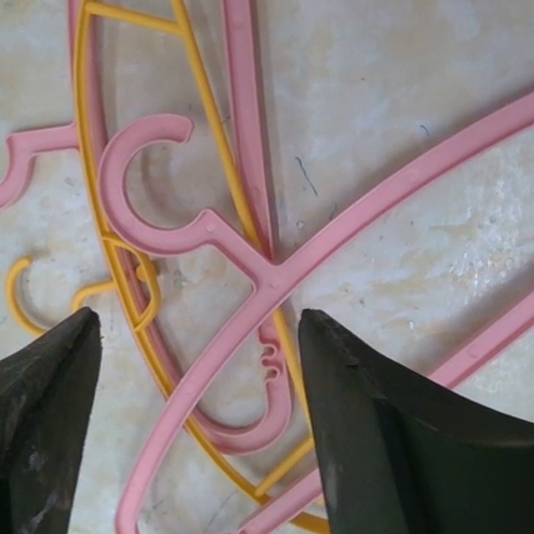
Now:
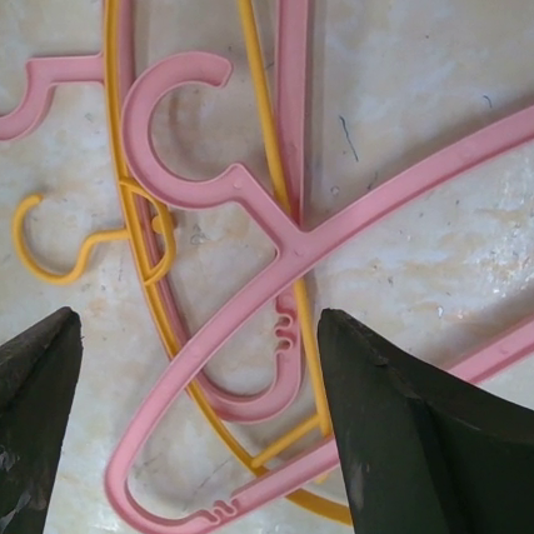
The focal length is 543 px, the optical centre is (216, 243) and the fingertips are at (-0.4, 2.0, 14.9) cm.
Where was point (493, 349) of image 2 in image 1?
[463, 354]
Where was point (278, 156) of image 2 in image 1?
[244, 199]
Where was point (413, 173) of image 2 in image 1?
[366, 200]
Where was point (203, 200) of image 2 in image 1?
[180, 246]
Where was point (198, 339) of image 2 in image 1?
[190, 376]
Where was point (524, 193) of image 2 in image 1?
[469, 208]
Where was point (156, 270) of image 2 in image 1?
[145, 316]
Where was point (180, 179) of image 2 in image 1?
[157, 229]
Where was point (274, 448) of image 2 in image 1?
[274, 475]
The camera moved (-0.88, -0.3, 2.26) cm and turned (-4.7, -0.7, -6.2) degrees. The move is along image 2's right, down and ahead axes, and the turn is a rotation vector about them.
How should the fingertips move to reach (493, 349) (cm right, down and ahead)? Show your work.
Match in image 1: (463, 354)
Lens distortion: small
Without the rotation = (463, 354) rotated by (4.7, 0.7, 6.2) degrees = (456, 335)
Disparity in x = 456 − 493 = -37 px
Pixels from centre = 456 − 216 = 240 px
Depth = (focal length × move right − pixels from centre × move ahead) / disparity = (543 × (-0.88) − 240 × 2.26) / (-37) = (-477.84 − 542.4) / (-37) = -1020.24 / (-37) = 27.6 cm
Right of the camera = (x − centre x) × depth / focal length = (493 − 216) × 27.6 / 543 = 14.1 cm
Down from the camera = (y − centre y) × depth / focal length = (349 − 243) × 27.6 / 543 = 5.4 cm
From the fingertips = (right, down, depth) − fingertips = (14.1, 5.4, 27.6) − (-0.4, 2.0, 14.9) = (14.5, 3.4, 12.7) cm
Between the fingers? no
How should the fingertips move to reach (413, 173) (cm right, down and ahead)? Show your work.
Match in image 1: (366, 200)
Lens distortion: small
Without the rotation = (366, 200) rotated by (4.7, 0.7, 6.2) degrees = (381, 172)
Disparity in x = 381 − 413 = -32 px
Pixels from centre = 381 − 216 = 165 px
Depth = (focal length × move right − pixels from centre × move ahead) / disparity = (543 × (-0.88) − 165 × 2.26) / (-32) = (-477.84 − 372.9) / (-32) = -850.74 / (-32) = 26.6 cm
Right of the camera = (x − centre x) × depth / focal length = (413 − 216) × 26.6 / 543 = 9.7 cm
Down from the camera = (y − centre y) × depth / focal length = (173 − 243) × 26.6 / 543 = -3.4 cm
From the fingertips = (right, down, depth) − fingertips = (9.7, -3.4, 26.6) − (-0.4, 2.0, 14.9) = (10.1, -5.4, 11.7) cm
Between the fingers? no
